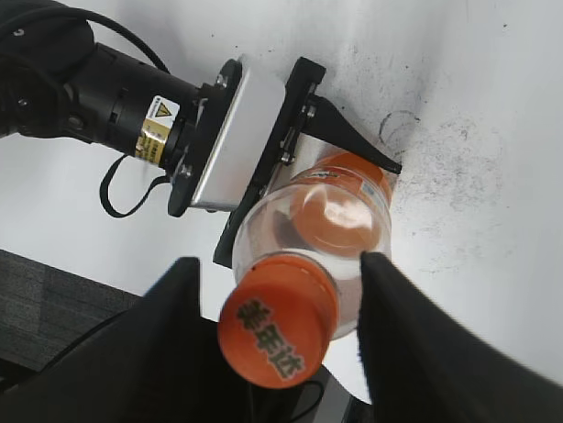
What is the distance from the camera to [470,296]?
0.335 m

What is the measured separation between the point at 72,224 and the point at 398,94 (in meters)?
0.295

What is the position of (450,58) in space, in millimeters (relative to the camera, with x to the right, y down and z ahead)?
(115, -104, 303)

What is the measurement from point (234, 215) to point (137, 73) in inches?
3.97

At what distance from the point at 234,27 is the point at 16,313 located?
1.551 metres

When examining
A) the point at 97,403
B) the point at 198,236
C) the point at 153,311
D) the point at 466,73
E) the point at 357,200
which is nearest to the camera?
the point at 97,403

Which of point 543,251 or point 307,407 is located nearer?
point 543,251

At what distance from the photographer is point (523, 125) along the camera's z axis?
0.302 meters

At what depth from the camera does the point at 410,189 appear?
32.8 centimetres

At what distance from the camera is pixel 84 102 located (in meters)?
0.247

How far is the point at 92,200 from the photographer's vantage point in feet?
1.284

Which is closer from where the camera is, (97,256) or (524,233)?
(524,233)

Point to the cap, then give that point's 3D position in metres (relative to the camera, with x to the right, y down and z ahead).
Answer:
(278,328), at (-0.001, 0.027, 0.106)

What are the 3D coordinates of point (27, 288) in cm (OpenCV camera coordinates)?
(-82.5, 25.0, 149.3)

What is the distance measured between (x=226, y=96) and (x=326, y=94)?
14.6 centimetres

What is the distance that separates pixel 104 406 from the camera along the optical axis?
62 mm

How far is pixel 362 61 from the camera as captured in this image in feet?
1.039

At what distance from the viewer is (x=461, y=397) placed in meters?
0.063
